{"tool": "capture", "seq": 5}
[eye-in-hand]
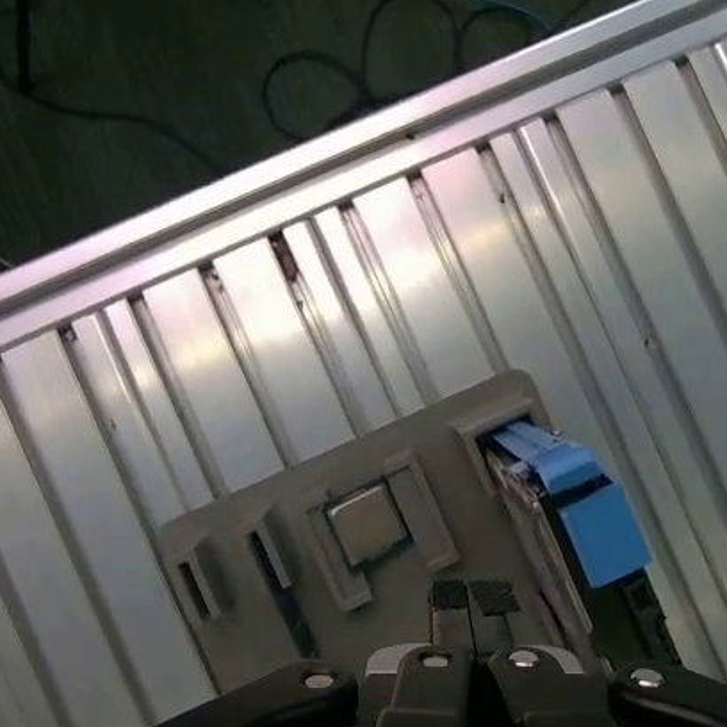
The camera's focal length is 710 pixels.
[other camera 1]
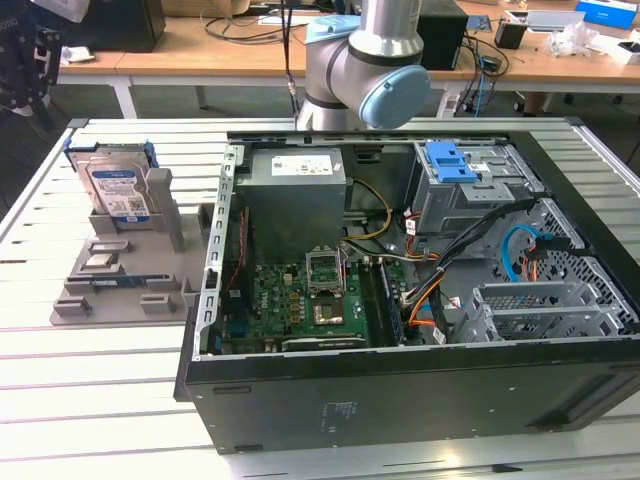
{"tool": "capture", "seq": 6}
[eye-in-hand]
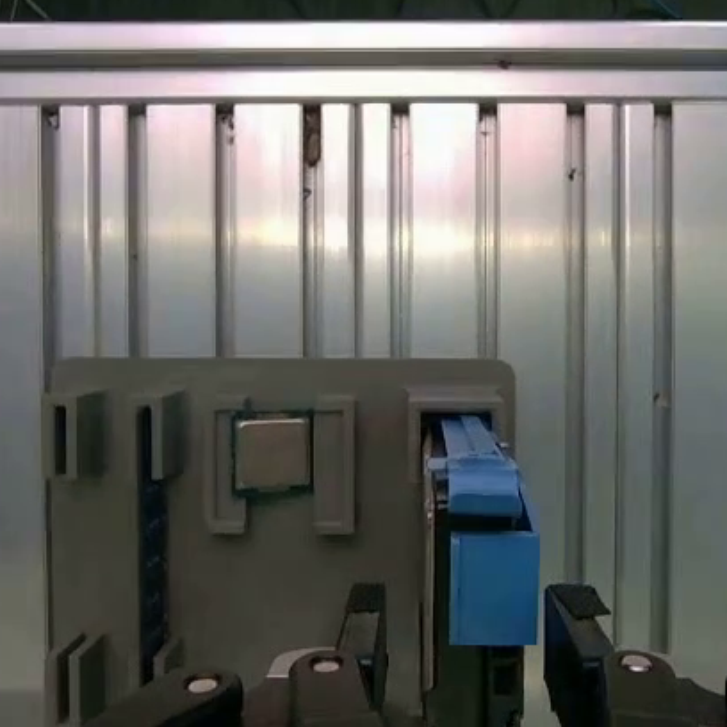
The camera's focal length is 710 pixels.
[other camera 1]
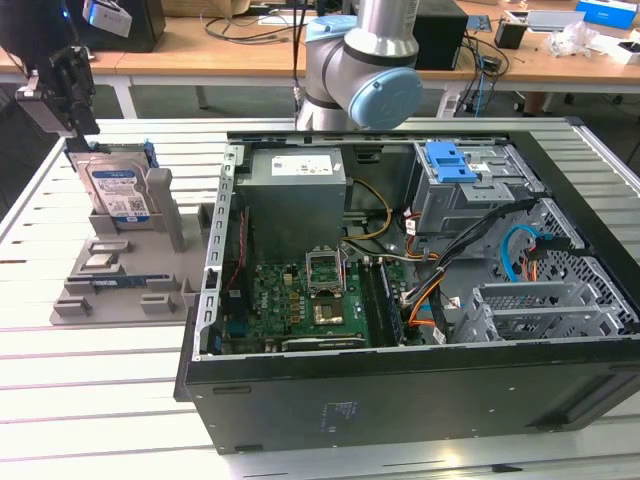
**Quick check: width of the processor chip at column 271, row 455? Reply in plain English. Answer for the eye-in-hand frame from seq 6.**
The processor chip at column 271, row 455: about 3.3 centimeters.

